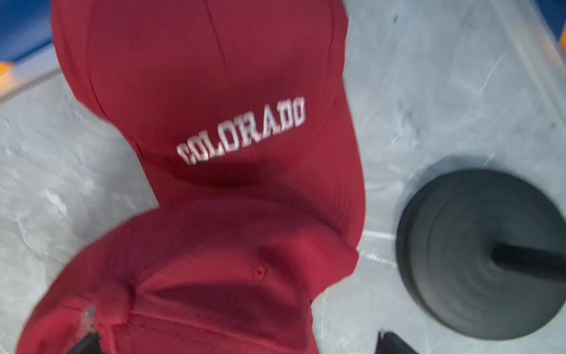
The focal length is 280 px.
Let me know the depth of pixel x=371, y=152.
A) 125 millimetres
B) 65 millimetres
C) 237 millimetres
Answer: C
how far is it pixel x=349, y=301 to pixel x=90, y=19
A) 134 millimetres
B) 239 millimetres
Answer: B
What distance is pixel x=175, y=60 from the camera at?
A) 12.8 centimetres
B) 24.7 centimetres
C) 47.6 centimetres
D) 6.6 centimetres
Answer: A
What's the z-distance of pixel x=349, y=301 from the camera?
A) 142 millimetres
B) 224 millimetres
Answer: B
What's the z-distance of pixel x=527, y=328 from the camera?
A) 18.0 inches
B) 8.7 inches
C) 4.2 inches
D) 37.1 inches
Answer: B
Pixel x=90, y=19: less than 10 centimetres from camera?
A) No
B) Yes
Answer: A
